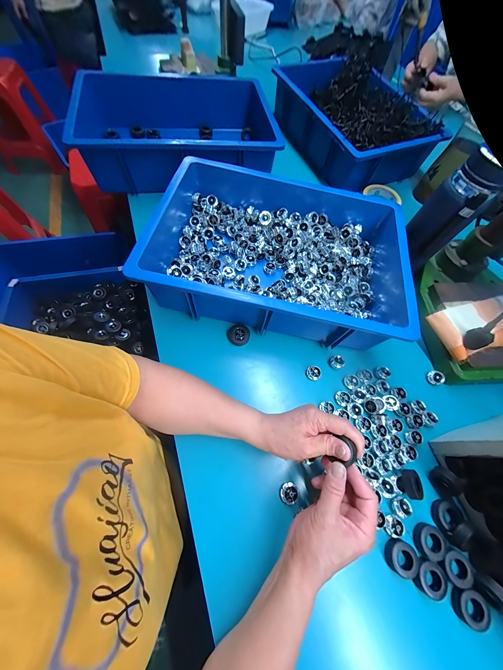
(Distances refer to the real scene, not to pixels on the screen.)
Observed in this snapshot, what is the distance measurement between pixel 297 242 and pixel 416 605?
59.1cm

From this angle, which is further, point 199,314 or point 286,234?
point 286,234

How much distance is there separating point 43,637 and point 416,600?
414 millimetres

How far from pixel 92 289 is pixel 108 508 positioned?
0.64m

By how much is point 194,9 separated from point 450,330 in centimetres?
223.1

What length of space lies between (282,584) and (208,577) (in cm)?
12.0

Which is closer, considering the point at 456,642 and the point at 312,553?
the point at 312,553

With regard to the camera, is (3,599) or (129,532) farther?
(129,532)

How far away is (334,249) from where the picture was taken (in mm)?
481

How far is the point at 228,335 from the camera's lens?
42.0cm

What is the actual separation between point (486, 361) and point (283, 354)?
0.36m

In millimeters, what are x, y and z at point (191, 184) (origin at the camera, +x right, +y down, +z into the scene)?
(-133, -335, 505)

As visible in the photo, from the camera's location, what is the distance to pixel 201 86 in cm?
77.3

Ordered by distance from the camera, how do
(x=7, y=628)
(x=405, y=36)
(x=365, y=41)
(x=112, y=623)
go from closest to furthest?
(x=7, y=628)
(x=112, y=623)
(x=405, y=36)
(x=365, y=41)

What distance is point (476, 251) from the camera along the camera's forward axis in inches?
18.23

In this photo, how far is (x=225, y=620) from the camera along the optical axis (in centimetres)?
27.0

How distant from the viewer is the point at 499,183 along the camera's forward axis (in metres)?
0.35

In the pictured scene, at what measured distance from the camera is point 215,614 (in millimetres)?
274

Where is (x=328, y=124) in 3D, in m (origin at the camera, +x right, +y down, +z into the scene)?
(0.200, -0.548, 0.593)

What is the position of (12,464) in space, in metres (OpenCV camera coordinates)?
(-0.163, 0.088, 0.155)

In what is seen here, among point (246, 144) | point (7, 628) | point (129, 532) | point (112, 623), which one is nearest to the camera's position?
point (7, 628)

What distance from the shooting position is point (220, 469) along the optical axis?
1.203 ft

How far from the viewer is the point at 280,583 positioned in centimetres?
24.1
